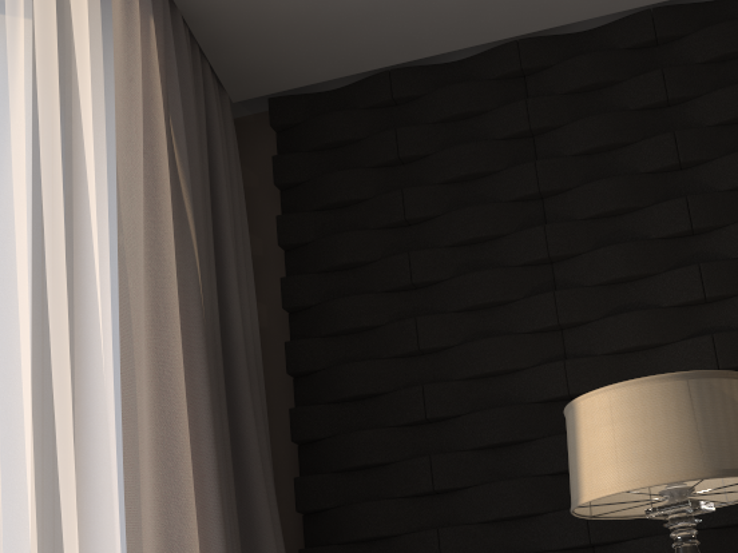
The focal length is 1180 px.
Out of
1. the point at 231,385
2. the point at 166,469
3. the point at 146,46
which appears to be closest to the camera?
the point at 166,469

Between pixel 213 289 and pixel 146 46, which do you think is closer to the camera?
pixel 146 46

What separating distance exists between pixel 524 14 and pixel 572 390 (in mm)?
1100

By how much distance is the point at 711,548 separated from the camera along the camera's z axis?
9.46 feet

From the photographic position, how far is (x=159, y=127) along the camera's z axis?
2.84m

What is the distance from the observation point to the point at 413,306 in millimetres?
3379

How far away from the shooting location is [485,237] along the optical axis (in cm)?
334

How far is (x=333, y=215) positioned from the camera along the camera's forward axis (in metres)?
3.55

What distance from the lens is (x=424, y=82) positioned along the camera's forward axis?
357 cm

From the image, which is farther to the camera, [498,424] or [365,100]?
[365,100]

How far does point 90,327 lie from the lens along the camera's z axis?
234cm

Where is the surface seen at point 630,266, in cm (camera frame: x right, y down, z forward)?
(71, -3, 316)

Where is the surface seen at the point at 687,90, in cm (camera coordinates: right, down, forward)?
(90, -53, 328)

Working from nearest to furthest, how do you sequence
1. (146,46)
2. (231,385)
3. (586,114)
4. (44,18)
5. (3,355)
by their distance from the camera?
(3,355) < (44,18) < (146,46) < (231,385) < (586,114)

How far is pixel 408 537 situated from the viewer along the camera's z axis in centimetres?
314

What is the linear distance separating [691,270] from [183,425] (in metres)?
1.41

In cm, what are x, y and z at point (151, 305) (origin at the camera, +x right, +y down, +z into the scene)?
(-48, 7, 267)

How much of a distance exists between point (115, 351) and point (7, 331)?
795mm

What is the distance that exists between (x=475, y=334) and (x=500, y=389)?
18 cm

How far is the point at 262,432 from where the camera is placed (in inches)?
129

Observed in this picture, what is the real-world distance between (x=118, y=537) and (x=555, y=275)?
145 centimetres

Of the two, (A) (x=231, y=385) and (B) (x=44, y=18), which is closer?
(B) (x=44, y=18)

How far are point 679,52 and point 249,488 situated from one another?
172 cm
